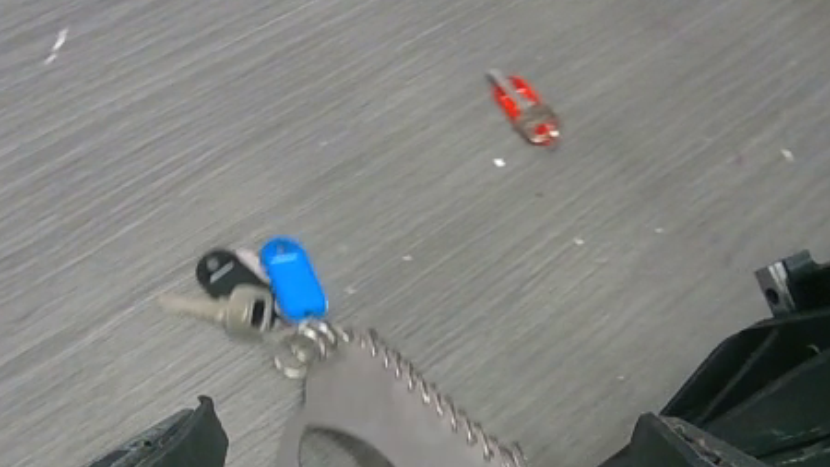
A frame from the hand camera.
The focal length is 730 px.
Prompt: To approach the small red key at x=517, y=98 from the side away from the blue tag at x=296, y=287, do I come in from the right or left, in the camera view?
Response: Right.

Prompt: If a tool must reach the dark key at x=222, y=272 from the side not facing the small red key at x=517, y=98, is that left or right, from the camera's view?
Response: Left.

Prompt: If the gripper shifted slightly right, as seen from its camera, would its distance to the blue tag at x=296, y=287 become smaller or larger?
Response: Larger.

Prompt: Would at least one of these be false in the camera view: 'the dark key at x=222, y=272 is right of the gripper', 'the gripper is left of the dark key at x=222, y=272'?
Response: Yes.

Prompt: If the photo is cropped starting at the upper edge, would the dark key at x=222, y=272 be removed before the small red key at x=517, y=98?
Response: No.

